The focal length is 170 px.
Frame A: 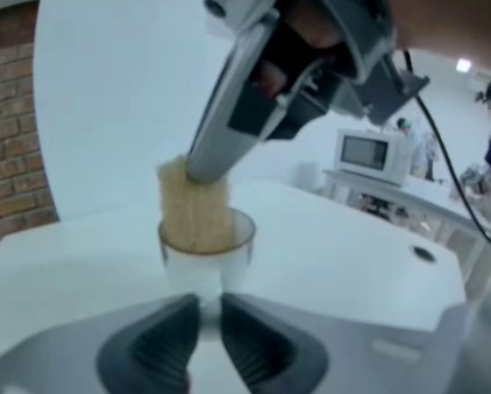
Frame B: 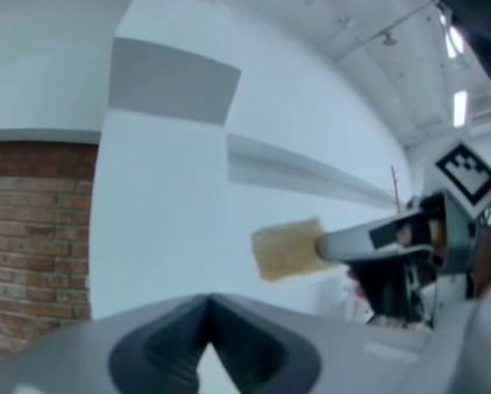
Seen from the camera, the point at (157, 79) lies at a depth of 0.416 m.
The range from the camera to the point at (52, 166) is 0.375 m.
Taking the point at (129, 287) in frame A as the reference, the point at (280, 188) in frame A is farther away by 0.418 m.
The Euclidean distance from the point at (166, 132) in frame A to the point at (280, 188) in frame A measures 0.392 m.
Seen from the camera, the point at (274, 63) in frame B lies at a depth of 0.945 m.
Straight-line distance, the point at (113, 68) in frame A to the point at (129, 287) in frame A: 0.445 m.
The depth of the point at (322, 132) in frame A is 1.251 m.
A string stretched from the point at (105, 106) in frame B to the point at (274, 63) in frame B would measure 0.970 m.
